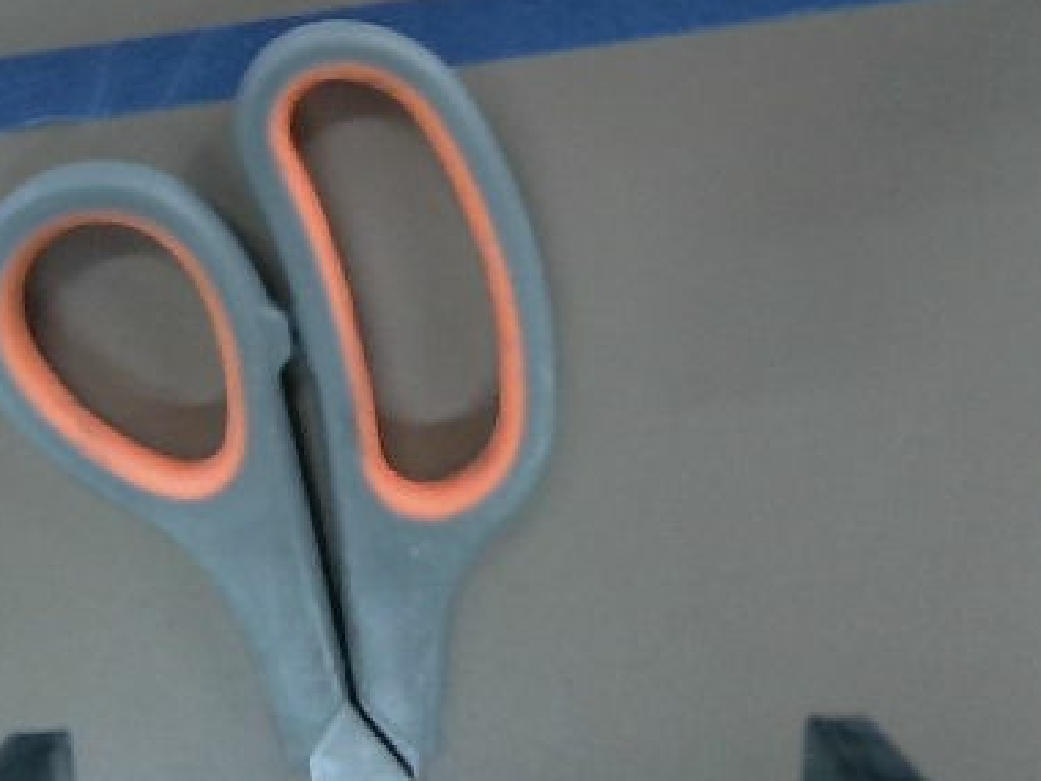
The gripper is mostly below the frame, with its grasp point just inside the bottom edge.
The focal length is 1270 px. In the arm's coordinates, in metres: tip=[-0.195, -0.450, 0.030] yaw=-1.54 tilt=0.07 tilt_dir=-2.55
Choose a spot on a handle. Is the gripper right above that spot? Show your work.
Handle: at (406, 535)
Where the gripper would land: (415, 682)
Offset right in the picture ≈ -0.001 m
Offset up in the picture ≈ 0.023 m
Picture right, in the arm's axes = (cos(yaw), sin(yaw)) = (cos(-1.54), sin(-1.54)) = (0.031, -1.000)
Picture up, in the arm's axes = (-sin(yaw), cos(yaw)) = (1.000, 0.031)
Move = offset right × picture right + offset up × picture up = -0.001 × (0.031, -1.000) + 0.023 × (1.000, 0.031) = (0.023, 0.002) m
Goal = tip + move = (-0.195, -0.450) + (0.023, 0.002) = (-0.172, -0.448) m
Distance to move = √(0.023² + 0.002²) = 0.023 m
Lined up (within 0.02 m)? 0.023 ≥ 0.02, so no
